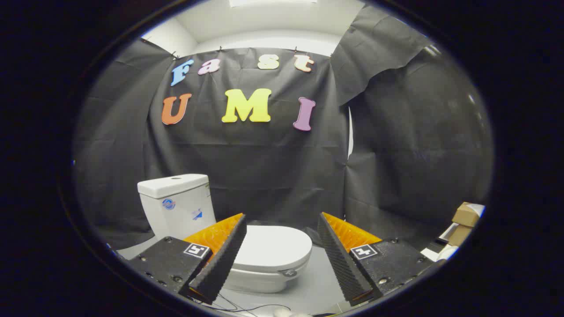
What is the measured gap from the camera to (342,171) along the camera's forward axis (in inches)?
41.94

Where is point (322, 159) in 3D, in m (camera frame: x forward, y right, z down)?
(1.121, 0.295, -0.009)

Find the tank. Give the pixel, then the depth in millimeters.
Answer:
(176, 204), 366 millimeters

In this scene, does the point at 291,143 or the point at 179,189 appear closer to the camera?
the point at 179,189

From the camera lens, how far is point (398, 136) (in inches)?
19.93

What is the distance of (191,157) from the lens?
99.6cm

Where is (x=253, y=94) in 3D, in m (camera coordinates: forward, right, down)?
(0.985, -0.255, -0.592)

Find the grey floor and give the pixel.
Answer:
[317,281]

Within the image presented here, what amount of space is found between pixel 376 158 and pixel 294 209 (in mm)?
821

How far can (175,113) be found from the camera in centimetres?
90.8

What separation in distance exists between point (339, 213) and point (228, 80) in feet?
5.26

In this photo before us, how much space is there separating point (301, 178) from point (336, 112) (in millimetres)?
689

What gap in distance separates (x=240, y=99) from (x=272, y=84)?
0.30 metres

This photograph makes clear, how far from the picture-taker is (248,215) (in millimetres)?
1145

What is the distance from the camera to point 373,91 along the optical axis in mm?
601

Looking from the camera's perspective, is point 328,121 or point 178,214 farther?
point 328,121

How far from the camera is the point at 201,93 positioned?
36.49 inches

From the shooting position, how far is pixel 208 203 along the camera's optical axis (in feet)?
2.00

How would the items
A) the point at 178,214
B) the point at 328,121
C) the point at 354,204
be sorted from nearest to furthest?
the point at 178,214
the point at 354,204
the point at 328,121
